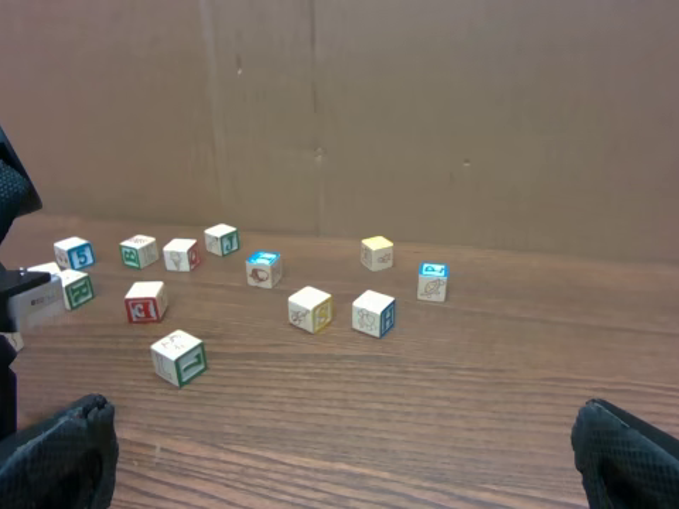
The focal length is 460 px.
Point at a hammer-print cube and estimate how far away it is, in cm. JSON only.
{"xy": [147, 296], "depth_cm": 44.3}
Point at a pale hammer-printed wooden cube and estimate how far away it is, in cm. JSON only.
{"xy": [178, 351], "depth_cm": 36.5}
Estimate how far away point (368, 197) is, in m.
0.624
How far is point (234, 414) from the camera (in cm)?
34.4
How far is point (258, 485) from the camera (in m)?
0.290
